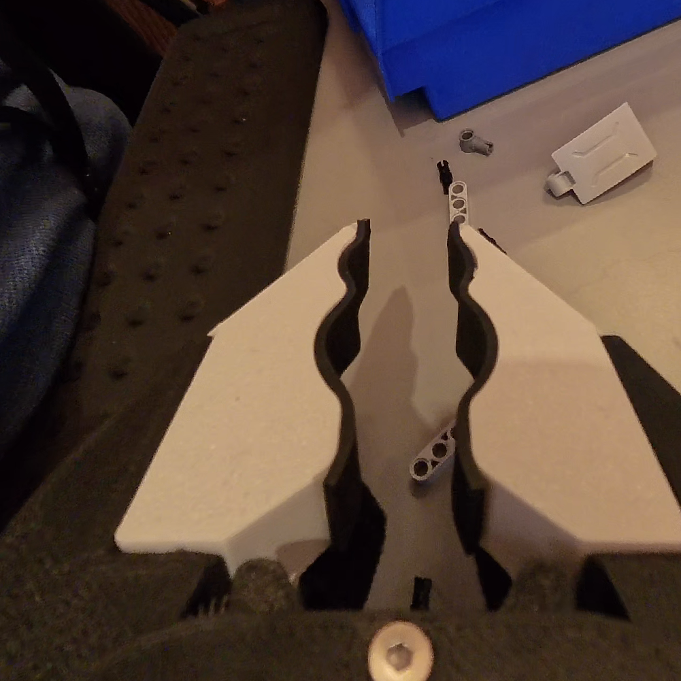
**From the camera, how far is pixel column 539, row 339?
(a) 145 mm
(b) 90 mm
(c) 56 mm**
b

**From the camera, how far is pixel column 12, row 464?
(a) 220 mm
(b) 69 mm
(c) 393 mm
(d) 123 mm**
a

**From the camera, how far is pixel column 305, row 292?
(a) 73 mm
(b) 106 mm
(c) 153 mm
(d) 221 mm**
b

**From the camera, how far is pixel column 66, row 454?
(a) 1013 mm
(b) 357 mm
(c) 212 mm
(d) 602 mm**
c

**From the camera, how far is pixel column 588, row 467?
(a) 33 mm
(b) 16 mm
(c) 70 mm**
c

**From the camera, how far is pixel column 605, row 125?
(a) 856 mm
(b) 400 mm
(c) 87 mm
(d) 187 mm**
d

